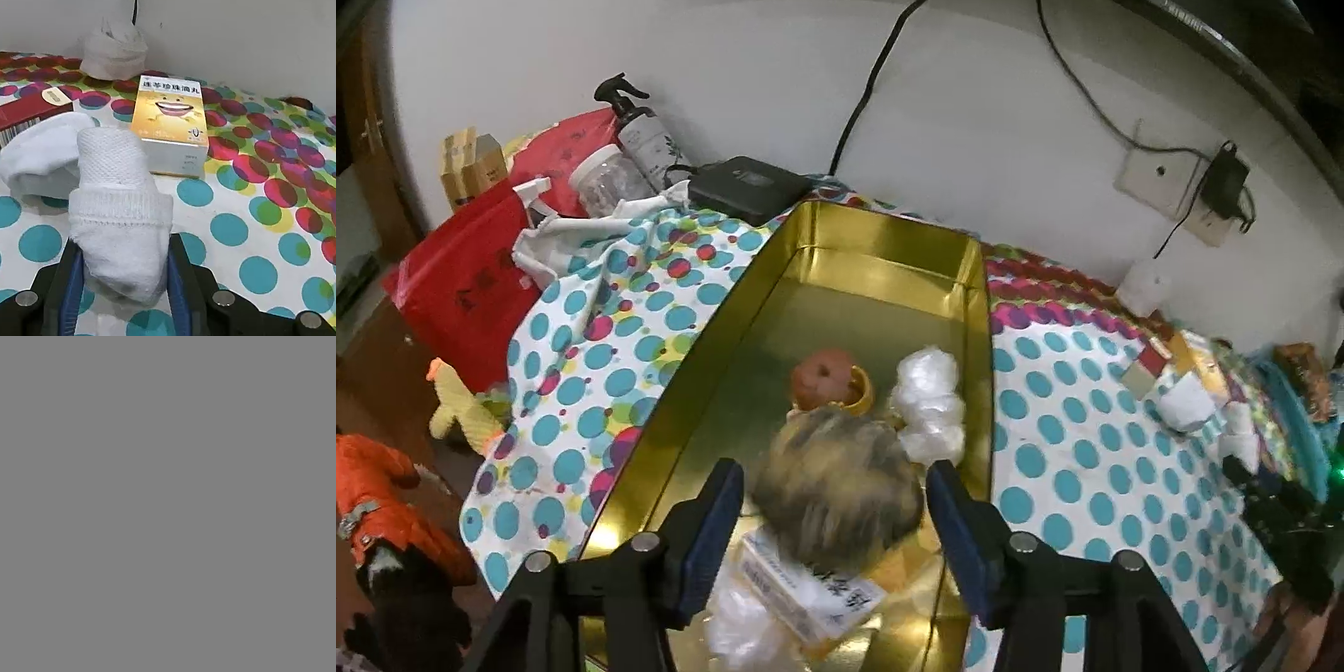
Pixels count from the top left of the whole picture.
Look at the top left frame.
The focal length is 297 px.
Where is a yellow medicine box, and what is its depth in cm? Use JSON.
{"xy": [171, 124], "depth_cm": 19.2}
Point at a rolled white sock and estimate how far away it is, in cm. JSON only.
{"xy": [121, 225], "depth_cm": 10.7}
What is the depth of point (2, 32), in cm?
33.2
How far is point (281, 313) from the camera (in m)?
0.13
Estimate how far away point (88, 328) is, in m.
0.12
